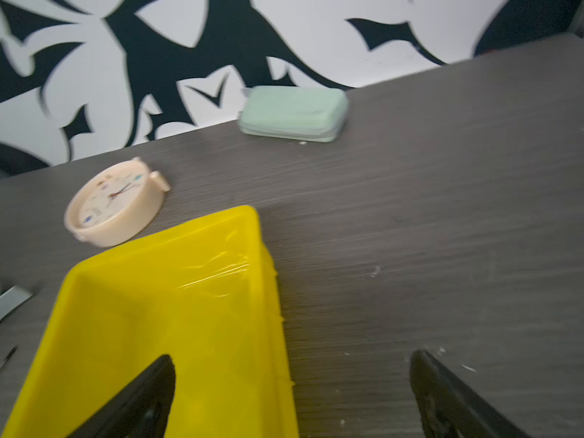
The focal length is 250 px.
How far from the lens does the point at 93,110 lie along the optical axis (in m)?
0.51

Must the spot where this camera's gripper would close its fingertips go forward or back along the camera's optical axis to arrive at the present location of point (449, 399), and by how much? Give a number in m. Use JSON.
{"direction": "back", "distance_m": 0.022}

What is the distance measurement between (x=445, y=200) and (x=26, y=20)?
65.7 centimetres

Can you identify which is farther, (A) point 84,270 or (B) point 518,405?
(A) point 84,270

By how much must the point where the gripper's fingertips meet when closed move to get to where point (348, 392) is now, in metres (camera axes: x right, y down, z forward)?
(0.040, 0.069, 0.084)

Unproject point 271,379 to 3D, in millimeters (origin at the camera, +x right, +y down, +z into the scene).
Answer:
(-11, 82, 134)

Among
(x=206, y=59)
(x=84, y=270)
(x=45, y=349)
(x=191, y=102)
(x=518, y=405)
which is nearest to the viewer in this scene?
(x=518, y=405)

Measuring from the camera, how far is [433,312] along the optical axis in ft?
0.63

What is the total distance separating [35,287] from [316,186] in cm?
41.5

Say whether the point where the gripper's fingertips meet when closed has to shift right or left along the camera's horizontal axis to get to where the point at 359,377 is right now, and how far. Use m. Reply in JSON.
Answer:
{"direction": "right", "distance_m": 0.049}

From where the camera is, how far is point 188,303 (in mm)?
249

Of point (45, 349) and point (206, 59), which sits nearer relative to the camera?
point (45, 349)

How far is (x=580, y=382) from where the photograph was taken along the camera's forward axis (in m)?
0.15

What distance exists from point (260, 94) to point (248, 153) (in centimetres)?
9.7

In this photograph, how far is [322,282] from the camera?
23.1 cm

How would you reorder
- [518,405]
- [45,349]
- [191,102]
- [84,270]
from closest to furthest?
1. [518,405]
2. [45,349]
3. [84,270]
4. [191,102]

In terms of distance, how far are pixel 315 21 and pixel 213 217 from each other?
1.131 feet

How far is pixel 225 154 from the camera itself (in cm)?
41.0

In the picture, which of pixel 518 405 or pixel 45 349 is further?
pixel 45 349

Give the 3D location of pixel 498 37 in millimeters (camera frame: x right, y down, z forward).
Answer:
(319, -262, 370)

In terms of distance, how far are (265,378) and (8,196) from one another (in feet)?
2.61

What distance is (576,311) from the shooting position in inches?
6.56

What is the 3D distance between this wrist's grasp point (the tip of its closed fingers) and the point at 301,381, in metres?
0.12

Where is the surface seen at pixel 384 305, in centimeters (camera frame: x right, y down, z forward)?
(7.8, 6.8, 20.5)

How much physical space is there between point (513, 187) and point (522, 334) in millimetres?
135

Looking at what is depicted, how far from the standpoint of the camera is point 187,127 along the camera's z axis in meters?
0.52

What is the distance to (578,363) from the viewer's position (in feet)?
0.50
